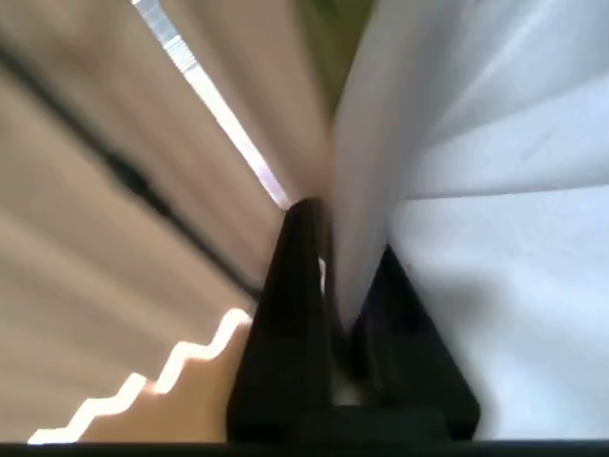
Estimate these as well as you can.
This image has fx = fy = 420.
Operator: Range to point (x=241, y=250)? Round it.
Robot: 94 centimetres.
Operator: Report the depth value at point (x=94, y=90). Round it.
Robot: 57 centimetres.
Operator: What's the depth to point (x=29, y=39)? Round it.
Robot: 49 centimetres.
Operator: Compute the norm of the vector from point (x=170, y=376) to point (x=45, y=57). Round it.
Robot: 92 centimetres.
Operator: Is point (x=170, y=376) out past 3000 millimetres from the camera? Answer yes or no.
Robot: No.
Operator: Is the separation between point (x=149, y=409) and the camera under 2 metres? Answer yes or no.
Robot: Yes.
